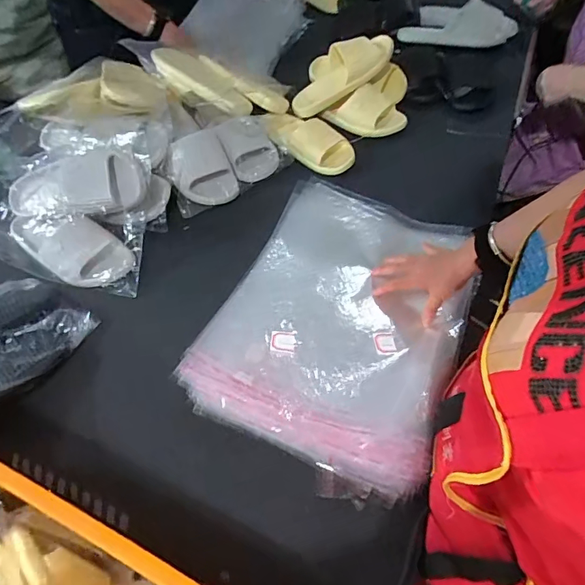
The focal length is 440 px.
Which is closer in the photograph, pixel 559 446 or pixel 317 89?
pixel 559 446

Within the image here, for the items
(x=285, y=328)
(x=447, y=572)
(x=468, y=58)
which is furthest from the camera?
(x=468, y=58)

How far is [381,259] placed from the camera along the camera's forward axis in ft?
2.331

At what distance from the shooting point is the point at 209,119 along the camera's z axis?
94.3cm

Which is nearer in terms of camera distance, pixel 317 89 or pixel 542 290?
pixel 542 290

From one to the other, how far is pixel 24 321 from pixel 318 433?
18.72 inches

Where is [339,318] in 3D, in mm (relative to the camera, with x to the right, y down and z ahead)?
(70, 39, 649)

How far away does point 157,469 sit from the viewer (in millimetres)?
566

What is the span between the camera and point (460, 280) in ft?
1.943

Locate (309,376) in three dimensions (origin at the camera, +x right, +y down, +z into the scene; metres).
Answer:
(0.022, 0.112, 0.582)

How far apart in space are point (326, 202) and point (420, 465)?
1.453 feet

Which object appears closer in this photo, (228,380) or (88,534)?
(88,534)

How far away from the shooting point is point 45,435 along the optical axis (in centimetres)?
62.4

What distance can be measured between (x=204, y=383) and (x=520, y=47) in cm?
113.2

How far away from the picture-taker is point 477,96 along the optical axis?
3.279 feet

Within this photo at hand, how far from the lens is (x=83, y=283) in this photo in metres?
0.729

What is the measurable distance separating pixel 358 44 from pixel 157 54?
1.492 ft

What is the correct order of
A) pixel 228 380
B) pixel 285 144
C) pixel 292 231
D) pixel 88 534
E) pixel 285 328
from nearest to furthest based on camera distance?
pixel 88 534 → pixel 228 380 → pixel 285 328 → pixel 292 231 → pixel 285 144

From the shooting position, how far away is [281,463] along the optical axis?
56.3 cm

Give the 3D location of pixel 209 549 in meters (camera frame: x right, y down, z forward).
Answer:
(-0.096, 0.298, 0.506)

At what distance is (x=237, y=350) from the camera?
600mm

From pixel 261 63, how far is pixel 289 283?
3.050ft

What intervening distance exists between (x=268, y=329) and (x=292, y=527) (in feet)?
0.824
